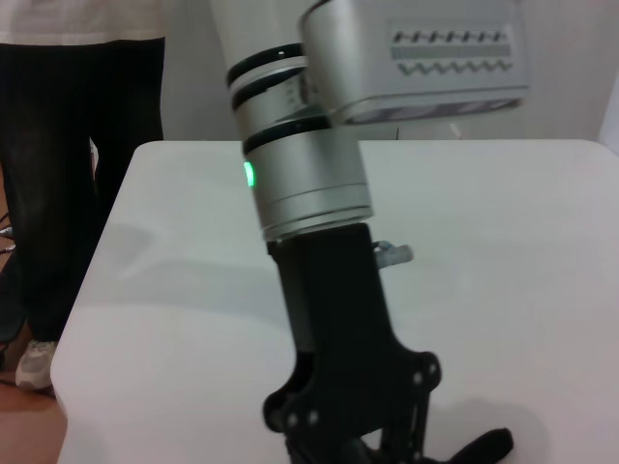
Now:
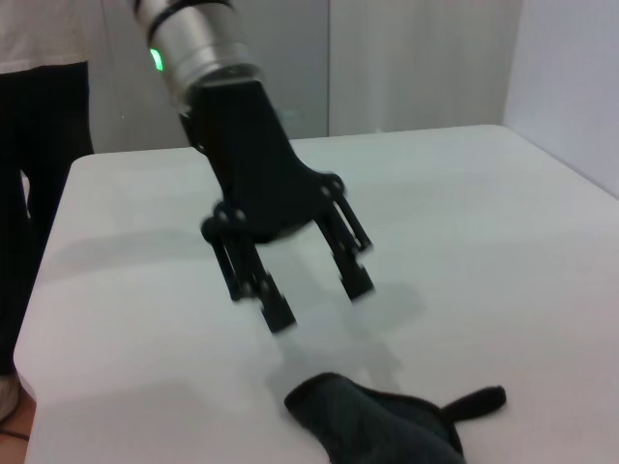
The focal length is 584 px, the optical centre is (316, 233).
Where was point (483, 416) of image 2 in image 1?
out of view
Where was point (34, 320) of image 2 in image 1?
[76, 325]
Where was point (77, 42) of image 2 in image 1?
[156, 17]
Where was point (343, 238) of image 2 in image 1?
moved
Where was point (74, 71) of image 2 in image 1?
[150, 47]
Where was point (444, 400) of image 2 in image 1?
out of view
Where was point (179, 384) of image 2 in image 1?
[218, 421]
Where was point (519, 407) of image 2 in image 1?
out of view
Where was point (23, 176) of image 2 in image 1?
[93, 147]
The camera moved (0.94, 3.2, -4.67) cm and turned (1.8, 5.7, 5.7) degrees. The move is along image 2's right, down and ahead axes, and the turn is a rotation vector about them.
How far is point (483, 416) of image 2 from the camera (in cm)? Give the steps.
Same point in image 1: out of view, so can't triangulate
Depth by eye ≈ 37.6 cm
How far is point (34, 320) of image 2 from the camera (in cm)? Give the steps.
Same point in image 1: (76, 325)
Lens distortion: small
With the camera's turn undone = (76, 325) rotated by (-1.8, -5.7, -5.7) degrees = (15, 376)
Disparity in y = 376 - 320 = 56 px
Pixels from centre = 376 - 233 = 143 px
Depth = (focal length · move down - pixels from centre · move ahead) / disparity = (584 · 3.2 - 143 · (-4.67)) / 56 = (1868.8 - (-667.81)) / 56 = 2536.61 / 56 = 45.3 cm
